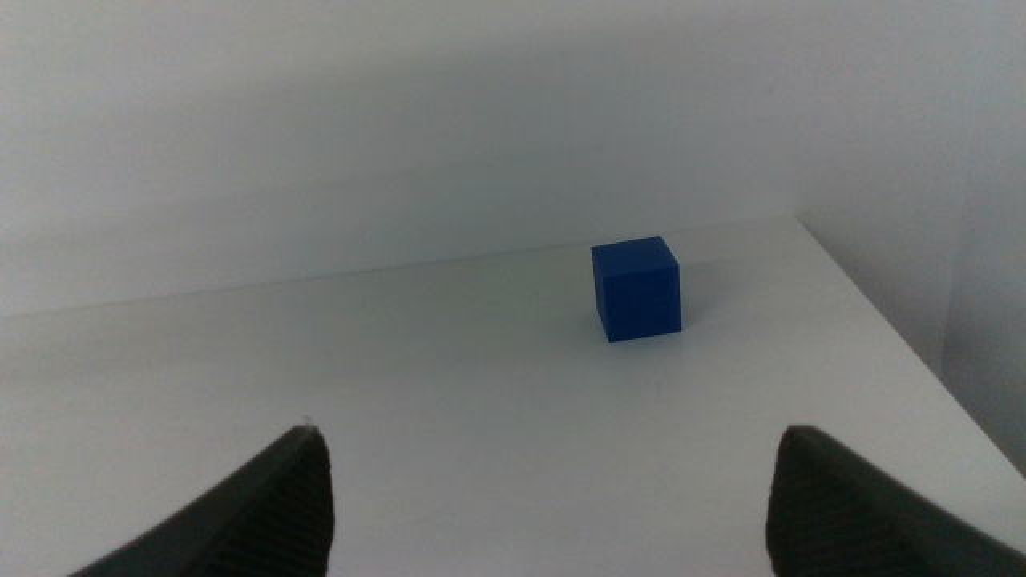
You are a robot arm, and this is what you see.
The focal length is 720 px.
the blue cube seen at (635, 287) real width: 0.05m
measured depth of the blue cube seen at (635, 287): 0.47m
